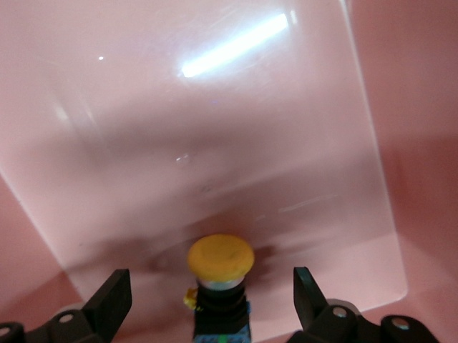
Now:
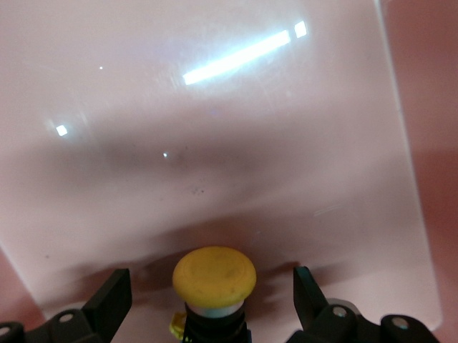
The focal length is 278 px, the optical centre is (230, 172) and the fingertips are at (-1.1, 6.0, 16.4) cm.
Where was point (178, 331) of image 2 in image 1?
[191, 302]
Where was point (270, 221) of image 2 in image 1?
[265, 210]
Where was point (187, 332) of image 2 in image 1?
[199, 302]
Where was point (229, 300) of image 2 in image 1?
[232, 276]
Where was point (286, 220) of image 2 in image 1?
[279, 209]
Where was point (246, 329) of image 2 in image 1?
[246, 301]
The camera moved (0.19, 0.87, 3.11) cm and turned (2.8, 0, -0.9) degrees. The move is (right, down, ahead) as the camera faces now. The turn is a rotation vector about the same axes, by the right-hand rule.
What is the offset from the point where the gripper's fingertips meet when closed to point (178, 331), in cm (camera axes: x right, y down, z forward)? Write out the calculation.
Same point in image 1: (191, 302)
Lens distortion: small, but the shift is too small to rely on once the turn is undone
Depth ~ 15.0 cm
Right of the camera ~ -2.9 cm
Down from the camera ~ 8.7 cm
Offset = (right, down, depth) - fingertips = (-2.9, 8.7, 15.0) - (-1.1, 6.0, 16.4) = (-1.8, 2.7, -1.4) cm
Between the fingers? no
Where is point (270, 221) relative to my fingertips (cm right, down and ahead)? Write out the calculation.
Same point in image 1: (265, 210)
Lens distortion: small
With the camera's turn undone = (265, 210) rotated by (-2.8, 0, 0.9) degrees = (265, 224)
Shift in x = 265 - 270 = -5 px, too small to triangulate
Depth ~ 14.6 cm
Right of the camera = (x - centre x) * depth / focal length = (270 - 230) * 14.6 / 278 = 2.1 cm
Down from the camera = (y - centre y) * depth / focal length = (221 - 172) * 14.6 / 278 = 2.6 cm
Offset = (right, down, depth) - fingertips = (2.1, 2.6, 14.6) - (-1.1, 6.0, 16.4) = (3.2, -3.4, -1.8) cm
Between the fingers? no
